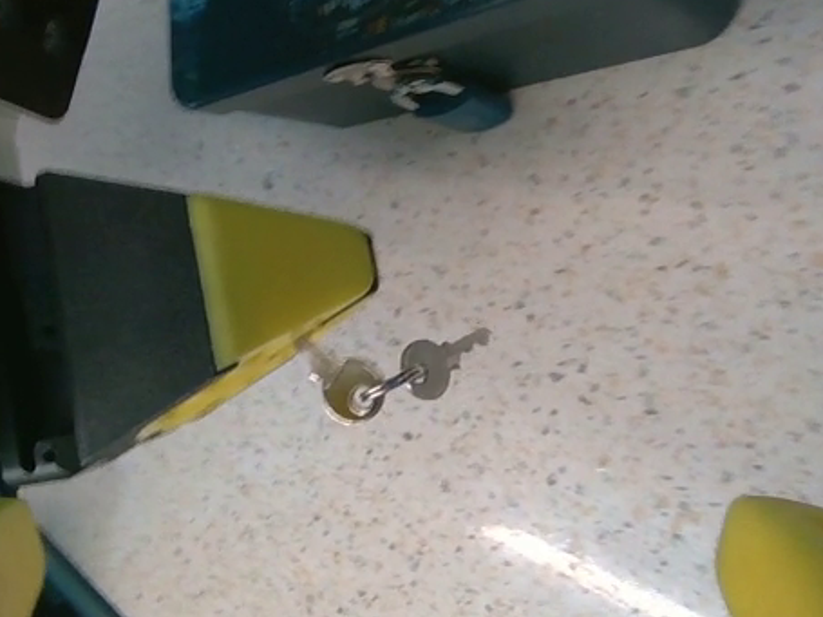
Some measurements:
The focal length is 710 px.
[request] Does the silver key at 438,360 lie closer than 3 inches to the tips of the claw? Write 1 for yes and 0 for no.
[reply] 0
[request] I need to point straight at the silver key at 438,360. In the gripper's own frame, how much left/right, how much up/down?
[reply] right 1.0 inches, down 3.0 inches
